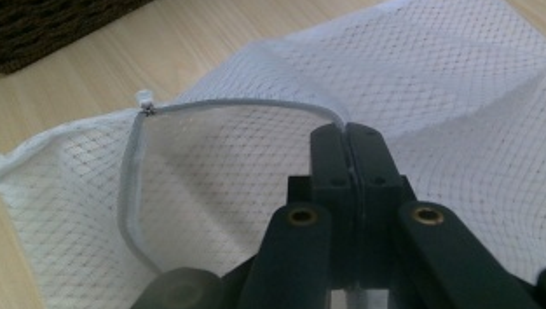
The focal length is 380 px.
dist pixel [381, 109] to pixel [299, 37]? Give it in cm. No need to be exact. Roughly 9 cm
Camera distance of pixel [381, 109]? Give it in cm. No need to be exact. Roughly 24 cm
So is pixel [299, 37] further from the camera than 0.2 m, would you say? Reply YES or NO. YES
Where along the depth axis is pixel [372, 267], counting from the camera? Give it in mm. Roughly 82 mm
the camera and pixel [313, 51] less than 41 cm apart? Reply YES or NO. YES
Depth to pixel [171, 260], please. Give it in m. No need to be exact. Roughly 0.21 m
